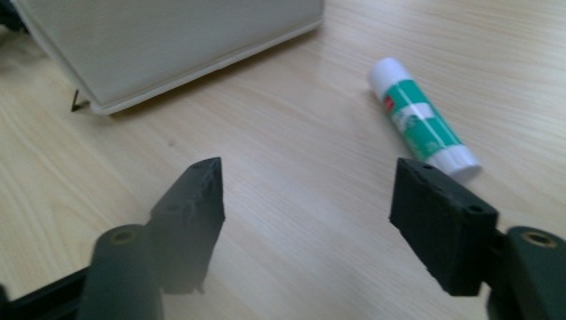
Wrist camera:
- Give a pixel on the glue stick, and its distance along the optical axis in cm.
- (422, 120), 17.1 cm
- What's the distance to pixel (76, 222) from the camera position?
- 18.1 cm.
